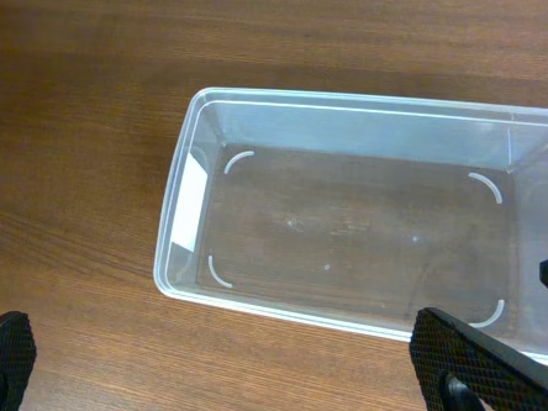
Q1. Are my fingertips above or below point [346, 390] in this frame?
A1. above

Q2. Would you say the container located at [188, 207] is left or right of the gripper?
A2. left

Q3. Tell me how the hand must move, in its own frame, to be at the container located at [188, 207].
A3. left by 3.5 cm, down by 10.6 cm and forward by 25.6 cm

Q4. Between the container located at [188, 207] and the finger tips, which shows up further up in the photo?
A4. the container located at [188, 207]

